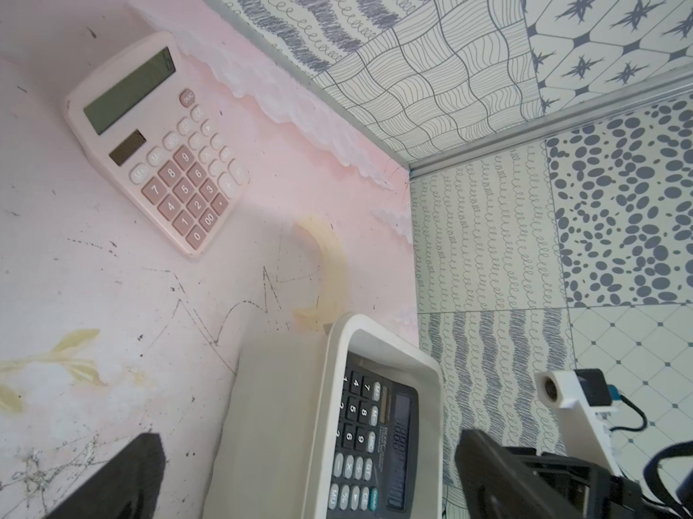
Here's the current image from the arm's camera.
Is the black calculator at [377, 433] or the white storage box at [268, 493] nearer my end effector?

white storage box

If we only count the gripper's forward direction, how far is the pink calculator at [140, 121] from the fingertips? (Unit: mm)

211

Find the left/right offset of the pink calculator at [140, 121] relative to the tips of the gripper. (Unit: mm)

left 135

